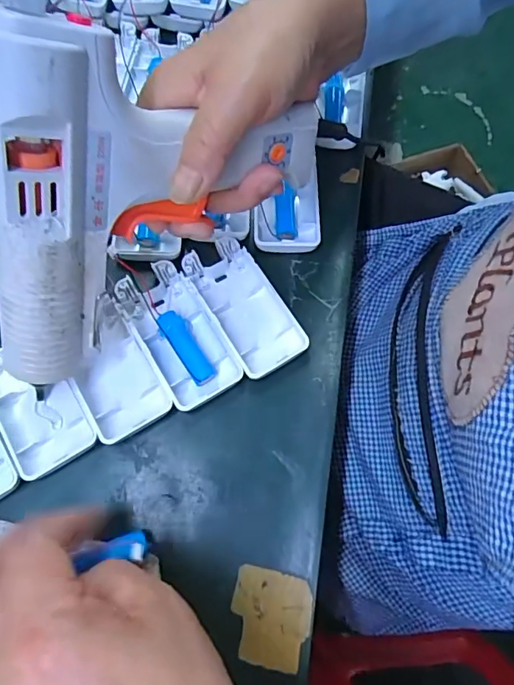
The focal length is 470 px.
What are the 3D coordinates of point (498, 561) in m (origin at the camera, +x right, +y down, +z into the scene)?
(0.106, 0.096, 0.207)

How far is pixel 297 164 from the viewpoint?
255mm

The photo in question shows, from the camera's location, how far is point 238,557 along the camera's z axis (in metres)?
0.263

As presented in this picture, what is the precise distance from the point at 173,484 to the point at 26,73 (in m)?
0.210

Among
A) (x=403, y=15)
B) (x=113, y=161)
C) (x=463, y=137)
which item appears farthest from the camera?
(x=463, y=137)

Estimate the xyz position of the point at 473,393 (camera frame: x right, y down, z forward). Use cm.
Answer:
(11.5, 2.7, 24.6)

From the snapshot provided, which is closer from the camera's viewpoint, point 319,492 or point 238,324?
point 319,492

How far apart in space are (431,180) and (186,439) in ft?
2.719

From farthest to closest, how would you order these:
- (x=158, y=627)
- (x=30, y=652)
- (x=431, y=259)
1. (x=431, y=259)
2. (x=158, y=627)
3. (x=30, y=652)

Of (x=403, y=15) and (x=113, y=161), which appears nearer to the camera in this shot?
(x=113, y=161)

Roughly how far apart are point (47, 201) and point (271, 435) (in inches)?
6.78

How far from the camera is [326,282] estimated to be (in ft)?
1.027

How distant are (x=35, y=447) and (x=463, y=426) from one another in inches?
9.35

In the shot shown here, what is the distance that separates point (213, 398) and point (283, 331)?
0.061 metres

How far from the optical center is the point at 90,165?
7.73 inches

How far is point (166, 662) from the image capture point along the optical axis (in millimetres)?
170

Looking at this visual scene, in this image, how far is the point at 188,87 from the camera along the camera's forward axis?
20.9 centimetres

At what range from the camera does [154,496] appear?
270 mm

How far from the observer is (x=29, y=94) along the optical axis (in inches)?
6.41

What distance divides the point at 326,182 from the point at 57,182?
20.4 centimetres

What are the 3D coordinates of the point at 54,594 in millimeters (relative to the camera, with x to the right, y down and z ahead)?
(-72, 89, 171)

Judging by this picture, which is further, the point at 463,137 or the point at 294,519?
the point at 463,137

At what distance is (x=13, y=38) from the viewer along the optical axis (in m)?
0.153
